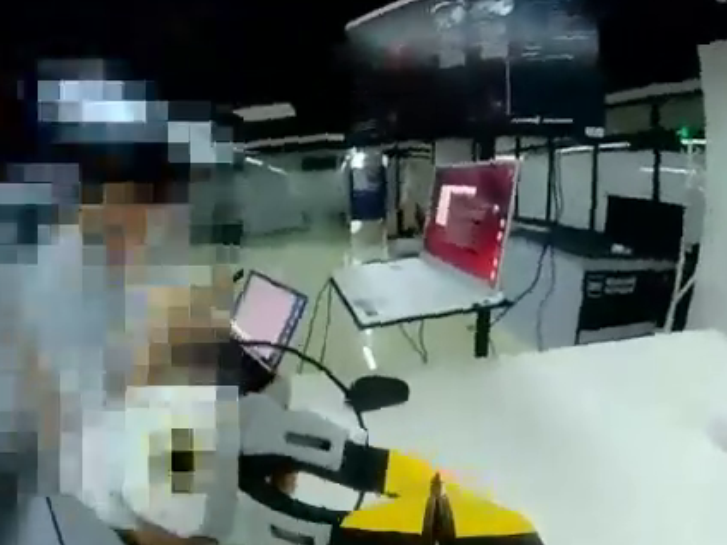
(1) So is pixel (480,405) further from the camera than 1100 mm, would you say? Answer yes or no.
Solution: no
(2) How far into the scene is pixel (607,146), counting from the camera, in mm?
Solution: 3341 mm
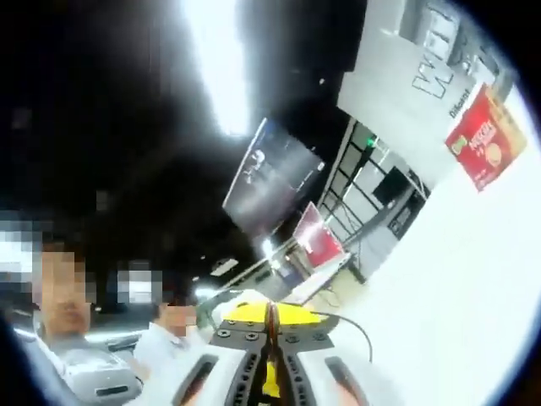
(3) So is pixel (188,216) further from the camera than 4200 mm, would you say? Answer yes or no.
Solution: no
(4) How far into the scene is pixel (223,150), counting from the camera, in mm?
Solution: 2090 mm
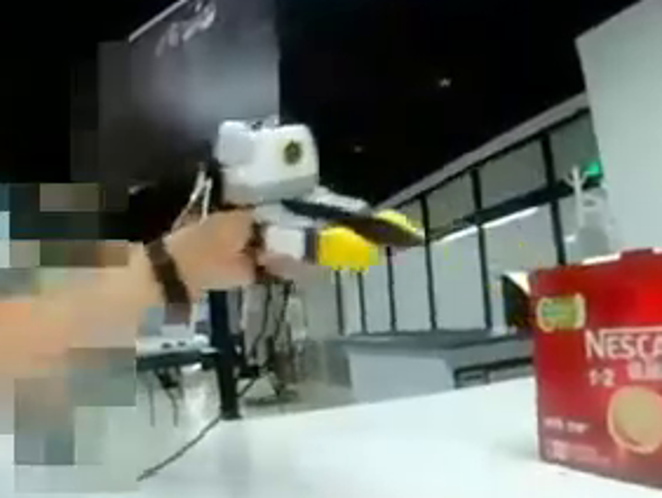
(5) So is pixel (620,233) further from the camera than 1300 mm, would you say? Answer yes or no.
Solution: yes
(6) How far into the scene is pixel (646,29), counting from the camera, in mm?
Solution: 2137 mm
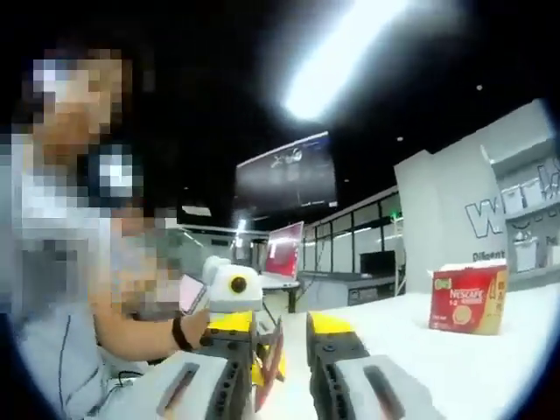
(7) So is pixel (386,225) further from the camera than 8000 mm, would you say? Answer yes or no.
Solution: no
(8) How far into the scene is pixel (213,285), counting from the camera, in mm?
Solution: 220 mm
